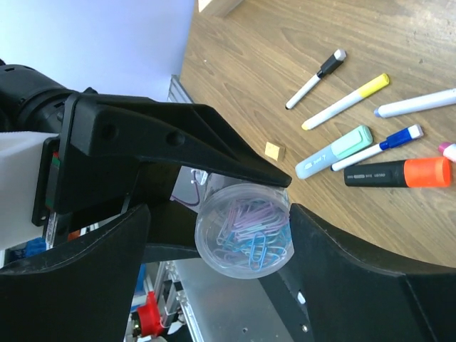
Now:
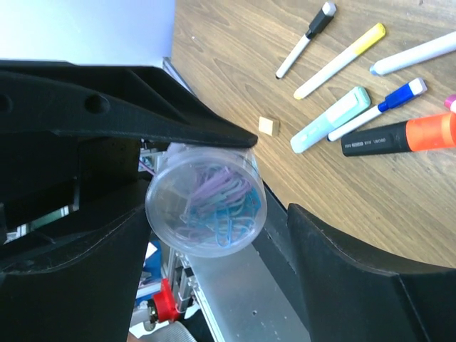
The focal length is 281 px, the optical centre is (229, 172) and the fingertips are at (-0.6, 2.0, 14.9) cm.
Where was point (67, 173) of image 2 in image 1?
[124, 189]
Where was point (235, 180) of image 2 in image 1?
[276, 214]
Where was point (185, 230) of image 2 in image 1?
[222, 252]
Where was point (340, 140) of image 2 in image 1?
[343, 171]
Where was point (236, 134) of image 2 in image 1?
[276, 174]
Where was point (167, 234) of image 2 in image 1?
[207, 254]
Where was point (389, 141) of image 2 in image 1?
[388, 176]
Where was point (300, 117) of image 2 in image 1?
[305, 147]
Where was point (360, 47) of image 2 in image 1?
[366, 91]
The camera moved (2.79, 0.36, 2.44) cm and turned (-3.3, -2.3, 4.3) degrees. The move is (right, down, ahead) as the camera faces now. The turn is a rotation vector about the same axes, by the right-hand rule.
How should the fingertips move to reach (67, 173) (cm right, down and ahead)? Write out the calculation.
Same point in image 1: (124, 189)
Lens distortion: small
Without the rotation = (124, 189) rotated by (3.3, 2.3, -4.3) degrees = (138, 180)
Disparity in x = 138 − 67 = 71 px
Pixels from centre = 138 − 229 = -91 px
Depth = (focal length × move right − pixels from centre × move ahead) ÷ disparity = (281 × 2.79 − (-91) × 2.44) ÷ 71 = (783.99 − (-222.04)) ÷ 71 = 1006.03 ÷ 71 = 14.2 cm
Right of the camera = (x − centre x) × depth ÷ focal length = (67 − 229) × 14.2 ÷ 281 = -8.2 cm
Down from the camera = (y − centre y) × depth ÷ focal length = (173 − 172) × 14.2 ÷ 281 = 0.1 cm
Offset = (right, down, depth) − fingertips = (-8.2, 0.1, 14.2) − (-0.6, 2.0, 14.9) = (-7.6, -1.9, -0.7) cm
If I closed now, would that point be between the fingertips? no
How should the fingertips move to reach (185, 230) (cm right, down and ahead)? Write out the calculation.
Same point in image 1: (222, 252)
Lens distortion: small
Without the rotation = (222, 252) rotated by (3.3, 2.3, -4.3) degrees = (239, 235)
Disparity in x = 239 − 185 = 54 px
Pixels from centre = 239 − 229 = 10 px
Depth = (focal length × move right − pixels from centre × move ahead) ÷ disparity = (281 × 2.79 − 10 × 2.44) ÷ 54 = (783.99 − 24.4) ÷ 54 = 759.59 ÷ 54 = 14.1 cm
Right of the camera = (x − centre x) × depth ÷ focal length = (185 − 229) × 14.1 ÷ 281 = -2.2 cm
Down from the camera = (y − centre y) × depth ÷ focal length = (230 − 172) × 14.1 ÷ 281 = 2.9 cm
Offset = (right, down, depth) − fingertips = (-2.2, 2.9, 14.1) − (-0.6, 2.0, 14.9) = (-1.6, 0.9, -0.8) cm
If I closed now, would that point be between the fingertips? yes
